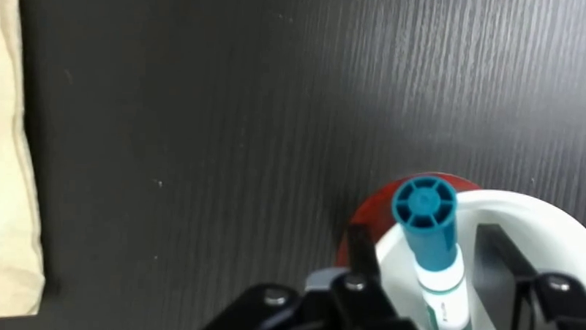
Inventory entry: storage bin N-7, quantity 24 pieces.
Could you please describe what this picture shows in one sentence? A robot gripper is positioned around a white marker with a teal cap, above a round white container and a red object on a dark, wood-grained surface, with a cream-coloured item at the left edge.
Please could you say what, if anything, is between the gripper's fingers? A marker with a teal cap is between the gripper's fingers.
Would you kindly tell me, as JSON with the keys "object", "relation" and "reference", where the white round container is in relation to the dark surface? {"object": "white round container", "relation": "on", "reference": "dark surface"}
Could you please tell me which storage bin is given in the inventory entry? The storage bin is N-7.
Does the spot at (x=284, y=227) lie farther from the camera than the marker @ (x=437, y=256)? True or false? true
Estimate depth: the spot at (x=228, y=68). around 0.264 m
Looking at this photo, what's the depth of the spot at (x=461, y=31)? around 0.259 m
